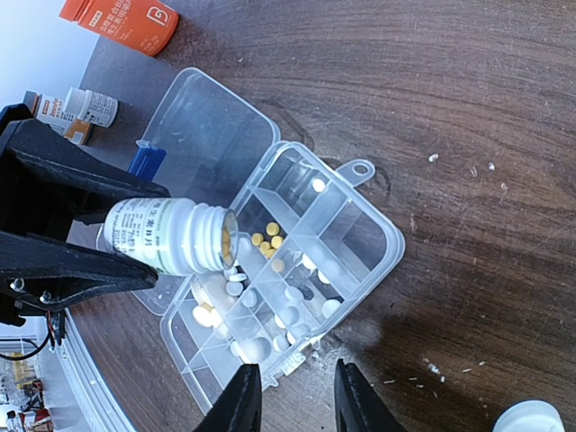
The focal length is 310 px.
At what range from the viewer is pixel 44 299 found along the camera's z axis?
4.14 inches

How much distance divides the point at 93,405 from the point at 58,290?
293mm

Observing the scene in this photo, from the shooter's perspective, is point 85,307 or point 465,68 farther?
point 85,307

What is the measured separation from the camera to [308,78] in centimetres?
13.7

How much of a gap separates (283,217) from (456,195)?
0.067 meters

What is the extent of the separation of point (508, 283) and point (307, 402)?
0.094 meters

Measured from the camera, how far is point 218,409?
64mm

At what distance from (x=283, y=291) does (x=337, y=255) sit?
26mm

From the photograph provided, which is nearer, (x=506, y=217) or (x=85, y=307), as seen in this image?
(x=506, y=217)

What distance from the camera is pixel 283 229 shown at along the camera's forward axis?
13.1 cm

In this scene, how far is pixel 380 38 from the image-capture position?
0.384ft

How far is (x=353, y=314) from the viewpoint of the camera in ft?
0.365

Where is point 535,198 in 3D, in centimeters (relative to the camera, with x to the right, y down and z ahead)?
(7.9, -0.5, 7.8)

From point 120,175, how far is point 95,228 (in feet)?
0.736

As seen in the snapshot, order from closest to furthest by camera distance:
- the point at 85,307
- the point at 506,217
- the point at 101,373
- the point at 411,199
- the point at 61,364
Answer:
the point at 506,217
the point at 411,199
the point at 101,373
the point at 85,307
the point at 61,364

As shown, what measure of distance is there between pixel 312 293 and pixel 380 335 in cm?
3.2

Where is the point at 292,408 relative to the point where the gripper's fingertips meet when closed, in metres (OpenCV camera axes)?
(-0.001, 0.034, 0.028)

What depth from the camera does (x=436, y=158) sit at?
0.328 feet

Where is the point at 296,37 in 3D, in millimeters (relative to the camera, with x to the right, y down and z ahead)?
(2, -95, 146)

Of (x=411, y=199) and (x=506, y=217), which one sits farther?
(x=411, y=199)

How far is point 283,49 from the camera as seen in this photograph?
15.0 centimetres

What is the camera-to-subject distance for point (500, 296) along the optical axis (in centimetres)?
8.1

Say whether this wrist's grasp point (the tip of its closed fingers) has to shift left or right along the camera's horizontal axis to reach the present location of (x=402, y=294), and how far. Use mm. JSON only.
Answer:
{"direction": "right", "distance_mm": 38}

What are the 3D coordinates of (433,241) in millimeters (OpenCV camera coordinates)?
(49, 10, 98)

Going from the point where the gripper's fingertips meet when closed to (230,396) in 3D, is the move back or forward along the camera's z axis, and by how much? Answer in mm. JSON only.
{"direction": "back", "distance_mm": 22}

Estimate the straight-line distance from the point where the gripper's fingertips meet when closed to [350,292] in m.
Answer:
0.035

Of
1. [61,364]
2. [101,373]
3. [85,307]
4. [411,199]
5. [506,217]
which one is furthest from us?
[61,364]
